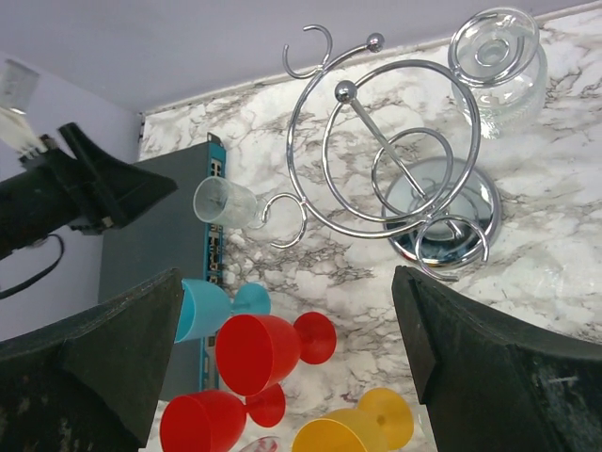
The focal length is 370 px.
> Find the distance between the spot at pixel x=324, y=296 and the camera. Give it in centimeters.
54.4 centimeters
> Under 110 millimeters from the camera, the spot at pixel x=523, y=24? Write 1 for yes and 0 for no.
0
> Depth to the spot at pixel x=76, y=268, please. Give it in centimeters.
74.2 centimeters
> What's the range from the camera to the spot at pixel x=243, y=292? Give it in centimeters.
61.5 centimeters
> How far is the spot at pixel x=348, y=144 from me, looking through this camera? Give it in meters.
0.563 meters
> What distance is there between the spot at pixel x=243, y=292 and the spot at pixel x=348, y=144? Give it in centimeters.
29.4 centimeters
